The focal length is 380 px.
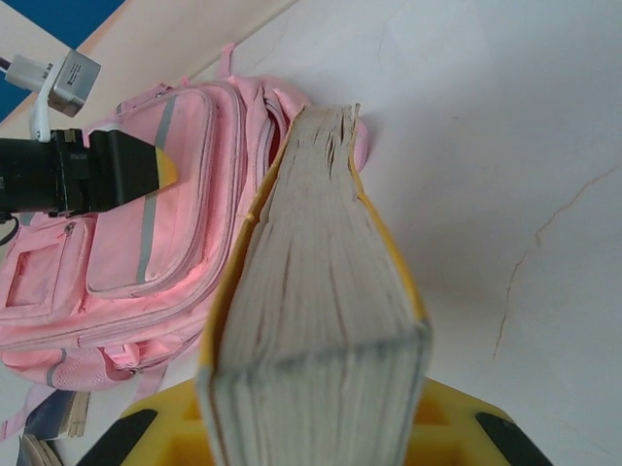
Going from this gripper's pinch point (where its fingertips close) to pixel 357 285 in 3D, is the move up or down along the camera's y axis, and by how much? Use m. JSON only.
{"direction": "up", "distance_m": 0.026}

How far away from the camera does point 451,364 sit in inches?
10.05

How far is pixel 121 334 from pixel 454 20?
0.424 m

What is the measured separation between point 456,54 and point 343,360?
36.4cm

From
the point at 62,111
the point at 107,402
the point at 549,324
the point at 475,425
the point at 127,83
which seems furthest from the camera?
the point at 127,83

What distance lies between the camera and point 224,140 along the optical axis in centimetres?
35.9

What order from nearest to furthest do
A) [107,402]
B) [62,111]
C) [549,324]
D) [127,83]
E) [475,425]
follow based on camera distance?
[475,425] < [549,324] < [62,111] < [107,402] < [127,83]

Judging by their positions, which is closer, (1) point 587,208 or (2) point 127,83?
(1) point 587,208

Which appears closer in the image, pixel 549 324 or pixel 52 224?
pixel 549 324

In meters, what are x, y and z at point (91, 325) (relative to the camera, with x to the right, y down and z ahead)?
(-0.209, 0.089, 0.365)

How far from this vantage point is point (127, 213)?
0.365 meters

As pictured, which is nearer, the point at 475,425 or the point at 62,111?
the point at 475,425

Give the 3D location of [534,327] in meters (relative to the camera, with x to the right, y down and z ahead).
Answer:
(0.140, 0.059, 0.236)

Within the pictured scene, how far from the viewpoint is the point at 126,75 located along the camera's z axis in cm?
63.5

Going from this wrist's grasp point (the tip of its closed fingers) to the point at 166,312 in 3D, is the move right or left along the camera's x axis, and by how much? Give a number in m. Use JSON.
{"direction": "left", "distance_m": 0.125}

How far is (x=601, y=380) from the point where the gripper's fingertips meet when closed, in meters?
0.204

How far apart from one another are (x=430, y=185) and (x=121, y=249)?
11.05 inches

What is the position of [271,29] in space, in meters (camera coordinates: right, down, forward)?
(-0.052, -0.285, 0.530)

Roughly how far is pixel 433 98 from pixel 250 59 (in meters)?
0.302

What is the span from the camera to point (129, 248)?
0.348m

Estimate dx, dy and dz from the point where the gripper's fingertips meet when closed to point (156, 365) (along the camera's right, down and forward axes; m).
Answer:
(-0.157, 0.102, 0.296)

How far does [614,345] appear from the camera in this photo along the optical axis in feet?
0.696

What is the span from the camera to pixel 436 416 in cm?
6.6

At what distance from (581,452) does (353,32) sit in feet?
1.392

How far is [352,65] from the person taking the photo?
0.411 meters

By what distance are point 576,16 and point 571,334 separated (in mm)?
241

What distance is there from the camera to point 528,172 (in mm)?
271
